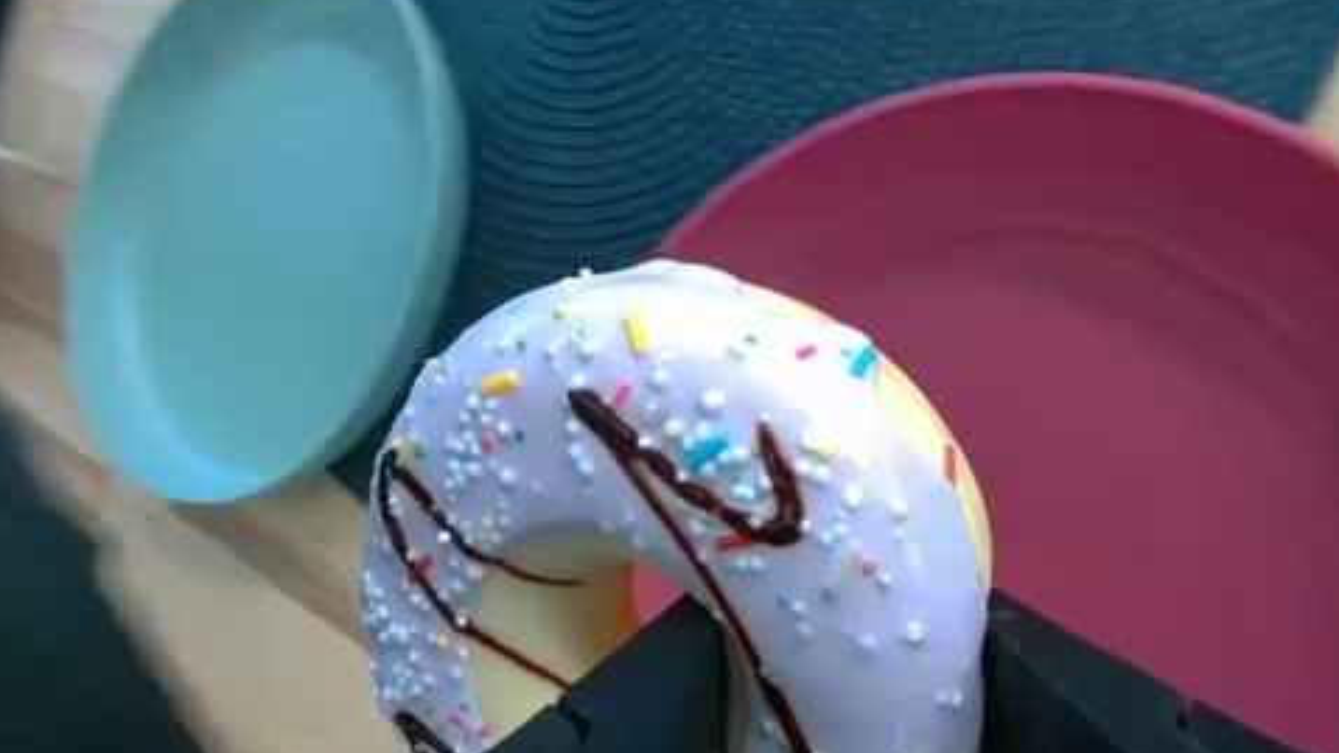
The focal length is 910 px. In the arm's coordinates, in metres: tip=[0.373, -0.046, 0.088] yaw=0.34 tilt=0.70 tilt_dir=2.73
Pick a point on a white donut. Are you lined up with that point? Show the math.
White donut: at (682, 566)
Spot straight below the gripper: (849, 623)
Offset right in the picture ≈ -0.006 m
Offset up in the picture ≈ 0.006 m
Picture right, in the arm's axes = (cos(yaw), sin(yaw)) = (cos(0.34), sin(0.34)) = (0.943, 0.333)
Picture up, in the arm's axes = (-sin(yaw), cos(yaw)) = (-0.333, 0.943)
Move = offset right × picture right + offset up × picture up = -0.006 × (0.943, 0.333) + 0.006 × (-0.333, 0.943) = (-0.008, 0.004) m
Target = tip + move = (0.373, -0.046) + (-0.008, 0.004) = (0.365, -0.042) m
Length of the move = √((-0.008)² + 0.004²) = 0.009 m
Lined up (within 0.02 m)? 0.009 < 0.02, so yes
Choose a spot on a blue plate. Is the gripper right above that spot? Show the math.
Blue plate: at (275, 242)
Spot straight below the gripper: (849, 623)
Offset right in the picture ≈ -0.265 m
Offset up in the picture ≈ 0.120 m
Picture right, in the arm's axes = (cos(yaw), sin(yaw)) = (cos(0.34), sin(0.34)) = (0.943, 0.333)
Picture up, in the arm's axes = (-sin(yaw), cos(yaw)) = (-0.333, 0.943)
Move = offset right × picture right + offset up × picture up = -0.265 × (0.943, 0.333) + 0.120 × (-0.333, 0.943) = (-0.290, 0.025) m
Target = tip + move = (0.373, -0.046) + (-0.290, 0.025) = (0.083, -0.021) m
Length of the move = √((-0.290)² + 0.025²) = 0.291 m
Lined up (within 0.02 m)? 0.291 ≥ 0.02, so no
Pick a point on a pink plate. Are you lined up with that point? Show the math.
Pink plate: at (1256, 382)
Spot straight below the gripper: (849, 623)
Offset right in the picture ≈ 0.041 m
Offset up in the picture ≈ 0.041 m
Picture right, in the arm's axes = (cos(yaw), sin(yaw)) = (cos(0.34), sin(0.34)) = (0.943, 0.333)
Picture up, in the arm's axes = (-sin(yaw), cos(yaw)) = (-0.333, 0.943)
Move = offset right × picture right + offset up × picture up = 0.041 × (0.943, 0.333) + 0.041 × (-0.333, 0.943) = (0.025, 0.052) m
Target = tip + move = (0.373, -0.046) + (0.025, 0.052) = (0.398, 0.006) m
Length of the move = √(0.025² + 0.052²) = 0.058 m
Lined up (within 0.02 m)? 0.058 ≥ 0.02, so no
